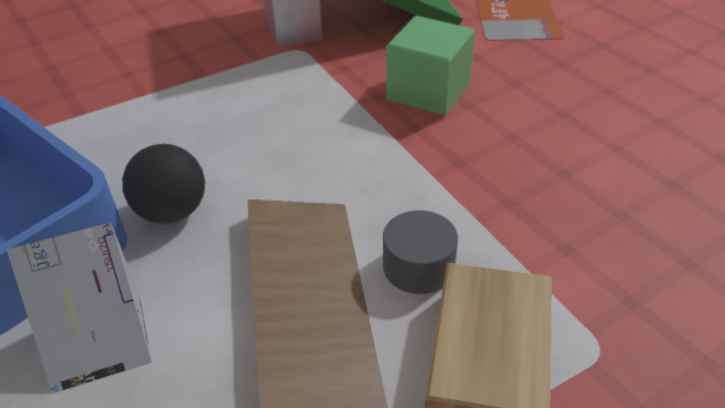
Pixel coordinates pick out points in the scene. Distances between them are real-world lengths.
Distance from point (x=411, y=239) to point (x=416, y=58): 13.1 cm
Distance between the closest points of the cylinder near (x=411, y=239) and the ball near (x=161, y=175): 9.4 cm
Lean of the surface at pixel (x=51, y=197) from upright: 90°
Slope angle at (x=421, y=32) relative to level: 0°
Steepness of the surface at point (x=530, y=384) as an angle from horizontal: 0°
